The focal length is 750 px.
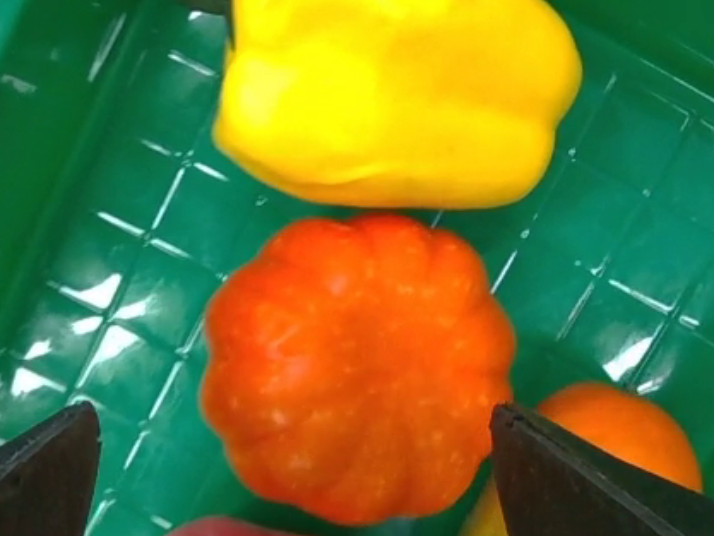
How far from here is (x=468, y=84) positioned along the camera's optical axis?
170 mm

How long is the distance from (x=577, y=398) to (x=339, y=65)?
107mm

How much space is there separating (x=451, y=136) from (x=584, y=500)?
0.304 feet

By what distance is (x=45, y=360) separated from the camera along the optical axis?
231 mm

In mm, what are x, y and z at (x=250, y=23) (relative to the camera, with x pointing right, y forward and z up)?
(-22, 157, 51)

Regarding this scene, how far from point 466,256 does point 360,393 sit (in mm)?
44

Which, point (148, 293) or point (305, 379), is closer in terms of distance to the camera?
point (305, 379)

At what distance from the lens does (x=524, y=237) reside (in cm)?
22.9

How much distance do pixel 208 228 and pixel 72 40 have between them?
66 millimetres

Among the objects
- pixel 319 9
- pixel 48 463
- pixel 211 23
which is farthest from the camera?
pixel 211 23

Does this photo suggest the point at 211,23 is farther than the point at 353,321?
Yes

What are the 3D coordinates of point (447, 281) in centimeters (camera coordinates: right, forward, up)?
(2.1, 17.9, -0.3)

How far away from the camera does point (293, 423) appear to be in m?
0.165

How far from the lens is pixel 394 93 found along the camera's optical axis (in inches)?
6.48

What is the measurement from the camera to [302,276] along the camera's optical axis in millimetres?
170

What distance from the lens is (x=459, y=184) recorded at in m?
0.179

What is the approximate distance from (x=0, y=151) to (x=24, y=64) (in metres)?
0.023

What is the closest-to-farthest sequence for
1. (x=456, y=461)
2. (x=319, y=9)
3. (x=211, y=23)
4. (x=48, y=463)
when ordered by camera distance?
(x=48, y=463), (x=319, y=9), (x=456, y=461), (x=211, y=23)

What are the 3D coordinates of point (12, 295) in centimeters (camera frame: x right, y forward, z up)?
(-10.7, 22.4, -0.8)

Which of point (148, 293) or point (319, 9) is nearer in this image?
point (319, 9)

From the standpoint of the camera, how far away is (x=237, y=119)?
164 mm

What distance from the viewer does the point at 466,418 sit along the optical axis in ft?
0.579

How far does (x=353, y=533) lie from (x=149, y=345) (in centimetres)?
8.9
